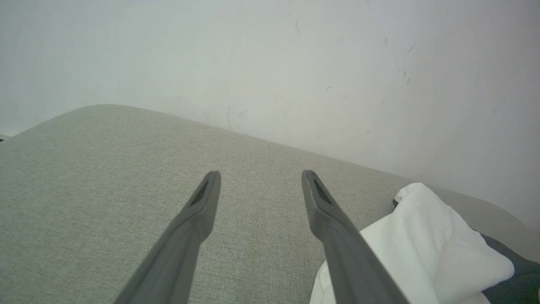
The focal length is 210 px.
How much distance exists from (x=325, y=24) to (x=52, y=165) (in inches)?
20.98

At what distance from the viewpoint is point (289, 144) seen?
2.013 ft

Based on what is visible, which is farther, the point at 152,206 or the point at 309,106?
the point at 309,106

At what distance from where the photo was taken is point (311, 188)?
0.092 m

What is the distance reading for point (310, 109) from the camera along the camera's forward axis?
0.559 metres

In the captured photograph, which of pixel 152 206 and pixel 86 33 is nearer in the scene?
pixel 152 206

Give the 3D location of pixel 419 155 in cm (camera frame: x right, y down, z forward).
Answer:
(44.8, 2.5, 60.5)

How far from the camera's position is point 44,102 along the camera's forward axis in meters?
0.600

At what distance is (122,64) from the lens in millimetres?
529

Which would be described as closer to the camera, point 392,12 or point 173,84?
point 392,12

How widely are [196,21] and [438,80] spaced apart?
592mm

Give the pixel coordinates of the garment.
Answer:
[421, 236]

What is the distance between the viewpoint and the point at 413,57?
473 millimetres

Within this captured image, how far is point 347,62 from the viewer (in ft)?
1.610

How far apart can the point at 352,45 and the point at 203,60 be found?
356 mm

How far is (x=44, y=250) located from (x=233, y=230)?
16.7cm

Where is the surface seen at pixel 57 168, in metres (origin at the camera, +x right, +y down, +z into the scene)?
(-0.257, 0.026, 0.245)

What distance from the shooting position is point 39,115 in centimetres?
62.5
